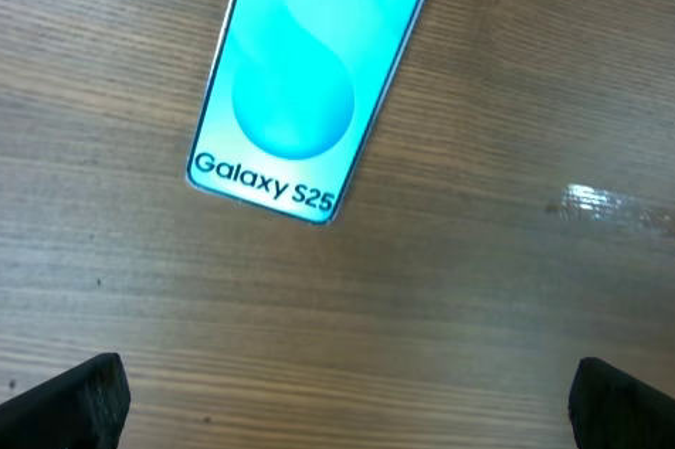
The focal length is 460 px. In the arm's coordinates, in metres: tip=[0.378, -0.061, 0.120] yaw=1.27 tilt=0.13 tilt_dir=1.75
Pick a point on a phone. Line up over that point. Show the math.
Phone: pixel (319, 19)
Where the gripper would land: (322, 186)
Offset right in the image ≈ 0.000 m
Offset up in the image ≈ 0.070 m
Image right, in the arm's axes = (cos(yaw), sin(yaw)) = (cos(1.27), sin(1.27)) = (0.296, 0.955)
Image up, in the arm's axes = (-sin(yaw), cos(yaw)) = (-0.955, 0.296)
Move = offset right × image right + offset up × image up = 0.000 × (0.296, 0.955) + 0.070 × (-0.955, 0.296) = (-0.067, 0.021) m
Goal = tip + move = (0.378, -0.061) + (-0.067, 0.021) = (0.311, -0.040) m
Length of the move = √((-0.067)² + 0.021²) = 0.070 m
Lined up already (within 0.02 m)? 0.070 ≥ 0.02, so no
